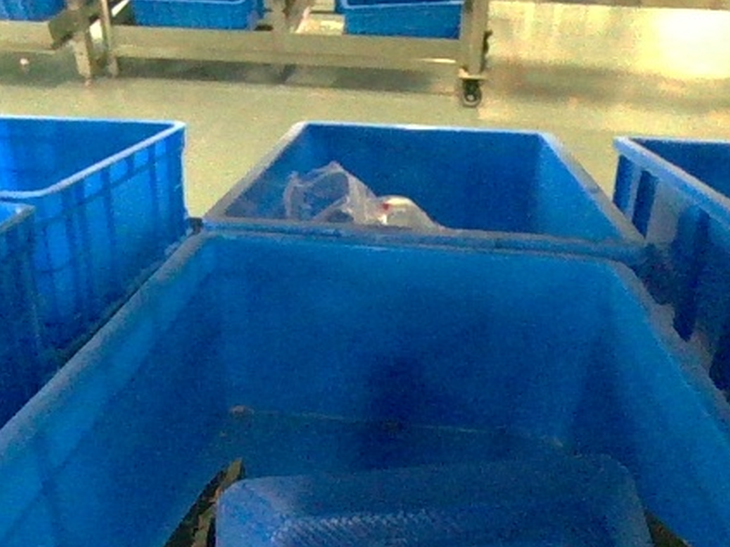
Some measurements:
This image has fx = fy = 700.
- pixel (x=378, y=187) camera depth: 98.8 centimetres
- estimated depth of pixel (x=266, y=518): 6.6 centimetres
- pixel (x=35, y=316) camera distance: 58.2 centimetres
- distance from camera to pixel (x=615, y=399): 44.9 centimetres
- depth to pixel (x=254, y=487): 7.2 centimetres
- range to pixel (x=47, y=342): 61.5 centimetres
